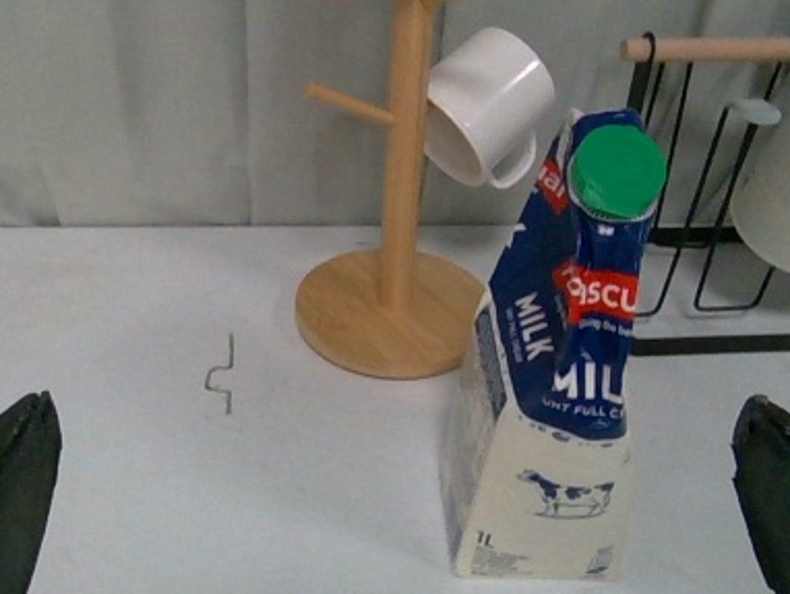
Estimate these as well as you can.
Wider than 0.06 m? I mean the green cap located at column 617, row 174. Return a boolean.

False

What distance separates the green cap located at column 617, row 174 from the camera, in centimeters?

27.0 cm

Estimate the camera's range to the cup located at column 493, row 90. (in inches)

17.7 in

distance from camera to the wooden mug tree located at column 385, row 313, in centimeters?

51.2 cm

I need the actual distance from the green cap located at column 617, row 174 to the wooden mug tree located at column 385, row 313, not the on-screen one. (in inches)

10.1 in

